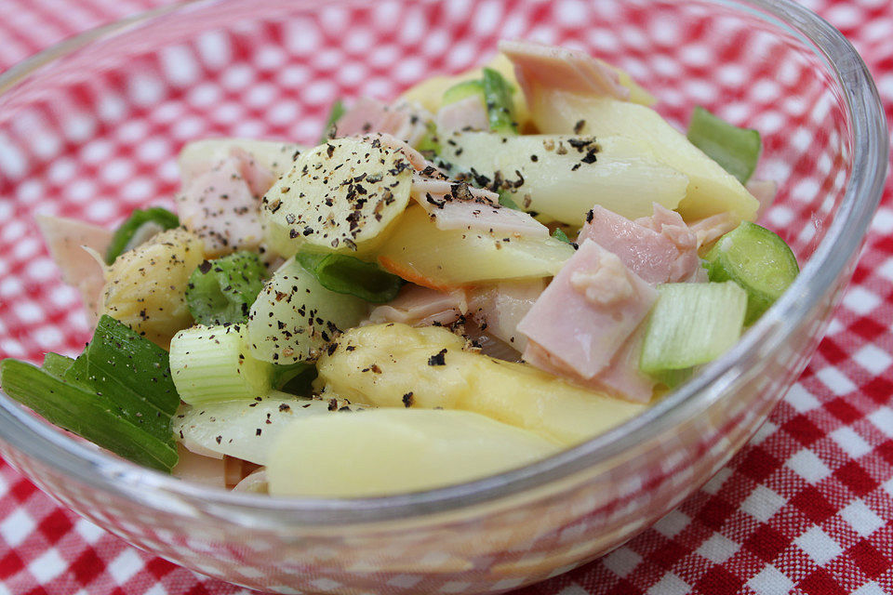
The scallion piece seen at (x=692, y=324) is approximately 1.3 centimeters in width.
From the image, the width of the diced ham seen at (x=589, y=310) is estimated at 1.3 centimeters.
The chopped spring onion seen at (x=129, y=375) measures 1.2 centimeters across.
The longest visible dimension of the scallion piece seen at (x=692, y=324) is 1.8 centimeters.
